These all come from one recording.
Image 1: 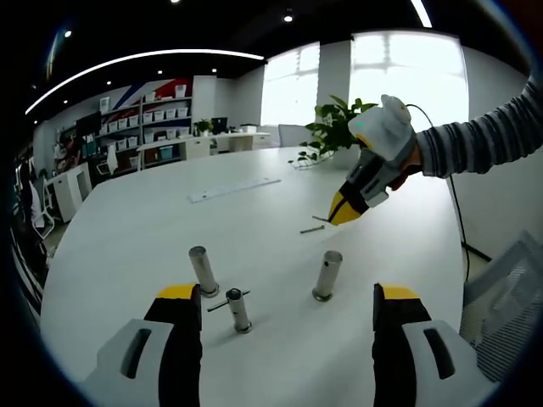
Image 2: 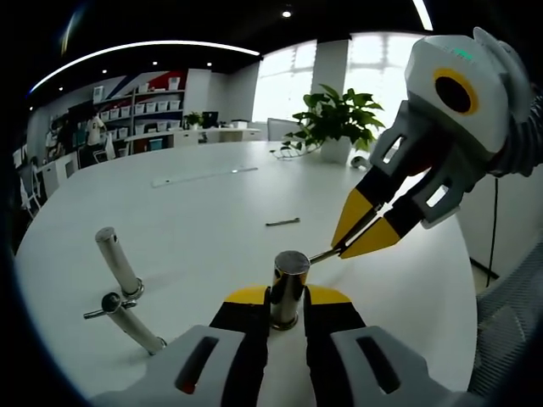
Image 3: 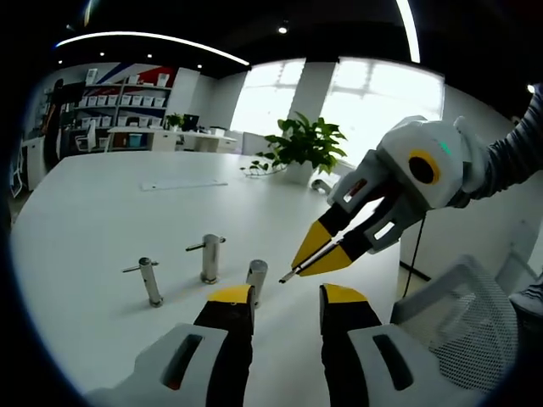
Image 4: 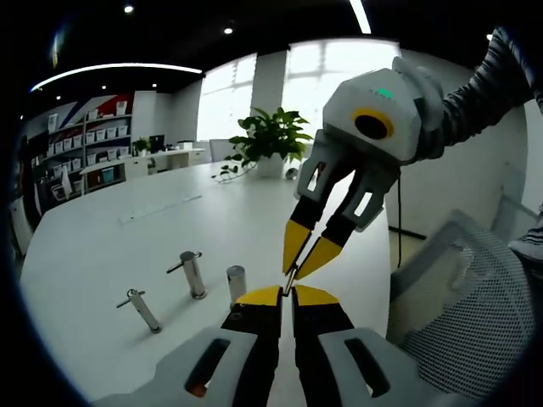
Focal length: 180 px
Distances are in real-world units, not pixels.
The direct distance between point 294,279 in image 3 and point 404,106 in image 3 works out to 108.3 in.
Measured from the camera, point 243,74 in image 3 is 153.5 in away.
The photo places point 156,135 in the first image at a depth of 147.8 in.
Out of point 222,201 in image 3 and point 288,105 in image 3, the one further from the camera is point 288,105 in image 3.
